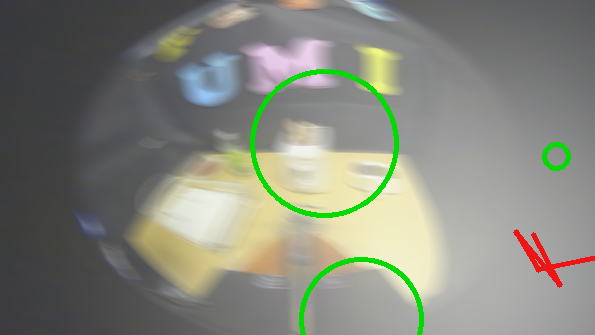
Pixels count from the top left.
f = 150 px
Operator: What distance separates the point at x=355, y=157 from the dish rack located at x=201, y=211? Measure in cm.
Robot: About 62 centimeters, straight-line.
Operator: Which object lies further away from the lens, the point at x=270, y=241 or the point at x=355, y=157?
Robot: The more distant is the point at x=355, y=157.
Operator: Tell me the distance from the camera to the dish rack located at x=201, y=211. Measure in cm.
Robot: The depth is 42 centimeters.
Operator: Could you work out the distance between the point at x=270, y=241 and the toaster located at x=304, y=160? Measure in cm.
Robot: 25 centimeters
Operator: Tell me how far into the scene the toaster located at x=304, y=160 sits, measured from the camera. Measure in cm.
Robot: I'd say 39 centimeters.
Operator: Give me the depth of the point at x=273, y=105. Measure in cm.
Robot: Depth: 62 centimeters.
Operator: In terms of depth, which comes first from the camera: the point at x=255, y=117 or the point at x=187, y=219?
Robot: Pretty sure it's the point at x=187, y=219.
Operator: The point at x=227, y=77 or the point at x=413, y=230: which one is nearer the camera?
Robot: The point at x=413, y=230.
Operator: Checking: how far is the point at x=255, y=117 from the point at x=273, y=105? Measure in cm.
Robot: ~11 centimeters
